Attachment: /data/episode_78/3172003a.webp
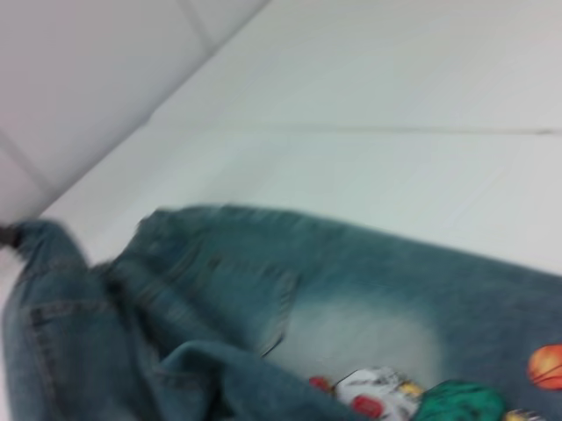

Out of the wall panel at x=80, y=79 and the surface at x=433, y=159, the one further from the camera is the wall panel at x=80, y=79.
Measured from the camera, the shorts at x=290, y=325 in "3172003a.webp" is 40 cm away.
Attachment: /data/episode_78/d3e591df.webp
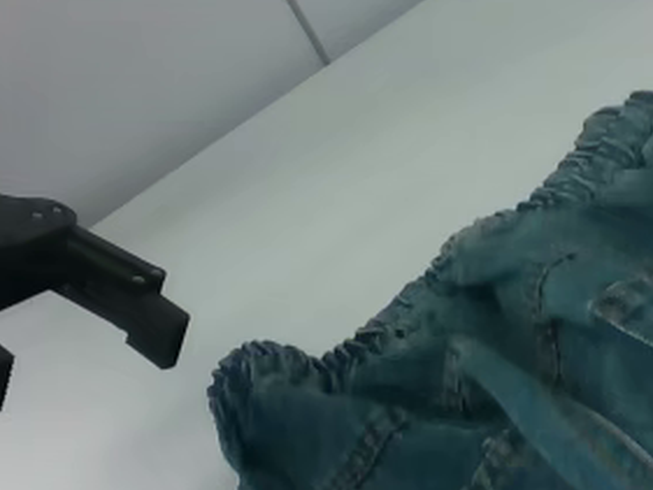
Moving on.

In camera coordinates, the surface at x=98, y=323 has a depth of 77 cm.
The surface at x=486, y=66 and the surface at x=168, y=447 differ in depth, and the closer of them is the surface at x=168, y=447.
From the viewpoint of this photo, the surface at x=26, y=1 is 86 cm away.
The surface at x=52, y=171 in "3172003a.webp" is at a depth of 89 cm.
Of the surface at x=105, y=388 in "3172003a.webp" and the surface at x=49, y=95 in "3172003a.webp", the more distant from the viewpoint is the surface at x=49, y=95 in "3172003a.webp".
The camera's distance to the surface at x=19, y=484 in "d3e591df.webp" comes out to 65 cm.
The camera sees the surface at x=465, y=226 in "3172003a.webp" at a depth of 39 cm.
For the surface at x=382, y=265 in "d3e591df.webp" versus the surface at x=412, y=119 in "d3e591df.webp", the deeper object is the surface at x=412, y=119 in "d3e591df.webp".
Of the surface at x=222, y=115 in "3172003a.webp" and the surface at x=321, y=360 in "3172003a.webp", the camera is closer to the surface at x=321, y=360 in "3172003a.webp".
